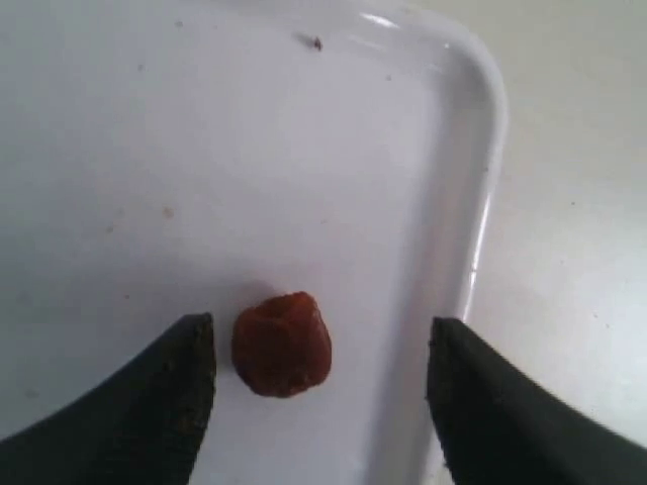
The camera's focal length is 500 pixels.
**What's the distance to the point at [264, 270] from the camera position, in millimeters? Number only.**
153

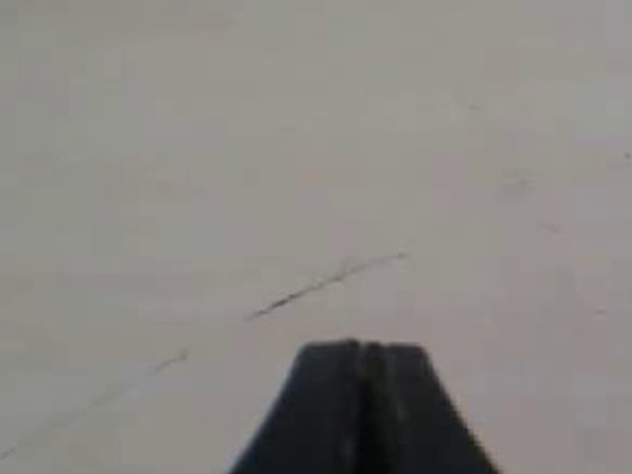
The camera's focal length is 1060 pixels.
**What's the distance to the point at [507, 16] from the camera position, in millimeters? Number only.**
554

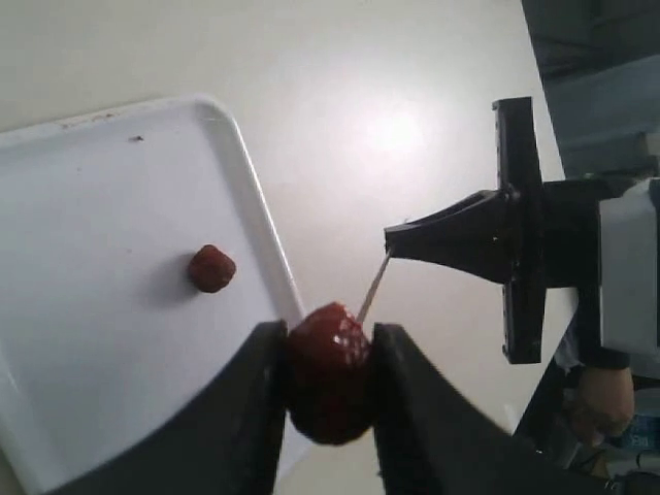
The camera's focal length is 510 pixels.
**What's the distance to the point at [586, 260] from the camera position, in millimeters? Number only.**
243

